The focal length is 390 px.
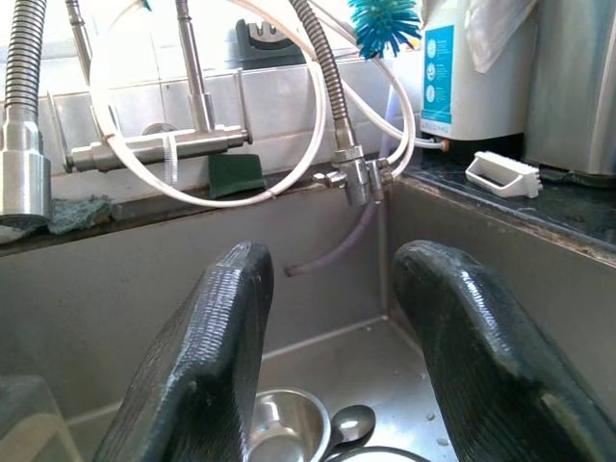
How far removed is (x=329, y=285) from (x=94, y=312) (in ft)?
0.899

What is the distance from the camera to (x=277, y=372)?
0.475m

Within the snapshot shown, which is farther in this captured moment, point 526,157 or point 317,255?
point 317,255

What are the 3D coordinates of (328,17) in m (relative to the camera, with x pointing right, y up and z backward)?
(0.016, 0.186, -0.322)

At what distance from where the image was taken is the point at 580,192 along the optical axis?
32.2cm

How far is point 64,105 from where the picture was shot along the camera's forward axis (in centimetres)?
37.1

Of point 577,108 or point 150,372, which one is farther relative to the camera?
point 577,108

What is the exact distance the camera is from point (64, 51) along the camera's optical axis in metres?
0.363

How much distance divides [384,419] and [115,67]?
0.462m

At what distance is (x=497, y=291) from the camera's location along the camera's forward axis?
0.226ft

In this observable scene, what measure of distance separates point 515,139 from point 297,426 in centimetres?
38.1

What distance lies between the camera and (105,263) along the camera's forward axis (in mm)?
390

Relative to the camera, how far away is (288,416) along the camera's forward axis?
1.295 feet

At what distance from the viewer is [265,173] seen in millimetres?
481

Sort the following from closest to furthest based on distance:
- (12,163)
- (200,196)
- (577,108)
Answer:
(12,163) → (577,108) → (200,196)

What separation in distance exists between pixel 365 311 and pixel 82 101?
1.381 feet

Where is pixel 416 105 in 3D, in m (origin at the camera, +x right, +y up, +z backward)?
(0.138, 0.168, -0.491)

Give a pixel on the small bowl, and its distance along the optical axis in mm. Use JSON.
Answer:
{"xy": [290, 423], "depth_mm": 390}
